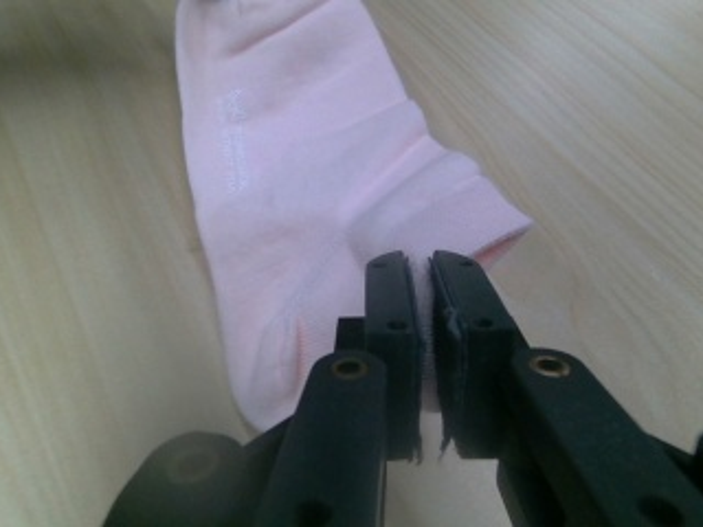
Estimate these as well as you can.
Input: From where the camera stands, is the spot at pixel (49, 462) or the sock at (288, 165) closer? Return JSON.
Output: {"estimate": "spot at pixel (49, 462)"}
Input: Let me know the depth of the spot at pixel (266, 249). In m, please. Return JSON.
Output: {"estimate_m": 0.158}
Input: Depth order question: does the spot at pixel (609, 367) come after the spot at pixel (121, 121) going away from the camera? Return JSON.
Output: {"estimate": false}
